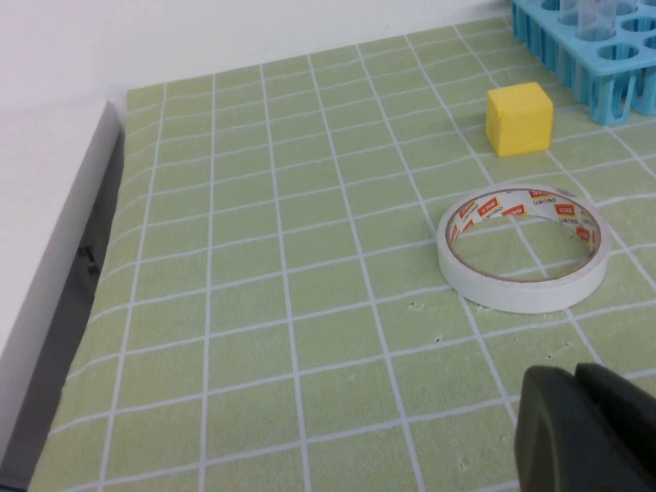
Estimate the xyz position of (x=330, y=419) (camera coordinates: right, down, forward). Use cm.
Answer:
(0.0, 8.2, 30.7)

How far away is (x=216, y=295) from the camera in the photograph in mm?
391

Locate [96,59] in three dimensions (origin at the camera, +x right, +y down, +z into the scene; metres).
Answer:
(-0.239, -0.198, 0.643)

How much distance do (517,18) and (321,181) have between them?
0.898 ft

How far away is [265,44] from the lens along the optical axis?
64.7cm

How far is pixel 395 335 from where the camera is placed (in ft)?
1.121

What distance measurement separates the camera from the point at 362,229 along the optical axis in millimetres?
418

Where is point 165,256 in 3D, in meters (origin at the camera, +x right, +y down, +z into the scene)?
(-0.114, 0.002, 0.432)

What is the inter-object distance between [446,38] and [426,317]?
15.01 inches

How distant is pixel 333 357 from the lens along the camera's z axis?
33.7cm

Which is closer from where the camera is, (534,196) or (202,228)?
(534,196)

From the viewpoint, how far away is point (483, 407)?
11.75 inches

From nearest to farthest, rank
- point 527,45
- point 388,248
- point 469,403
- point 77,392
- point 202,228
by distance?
point 469,403 → point 77,392 → point 388,248 → point 202,228 → point 527,45

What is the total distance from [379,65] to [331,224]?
24.9 cm

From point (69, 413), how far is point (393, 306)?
7.36 inches

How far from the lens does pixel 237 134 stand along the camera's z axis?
551mm

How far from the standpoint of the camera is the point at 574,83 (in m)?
0.495

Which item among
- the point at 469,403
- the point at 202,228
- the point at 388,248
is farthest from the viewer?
the point at 202,228

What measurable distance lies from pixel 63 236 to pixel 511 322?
0.350 meters

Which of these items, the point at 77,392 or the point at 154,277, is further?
the point at 154,277

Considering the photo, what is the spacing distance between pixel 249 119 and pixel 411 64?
0.165 meters

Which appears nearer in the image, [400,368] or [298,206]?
[400,368]

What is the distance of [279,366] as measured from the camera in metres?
0.338
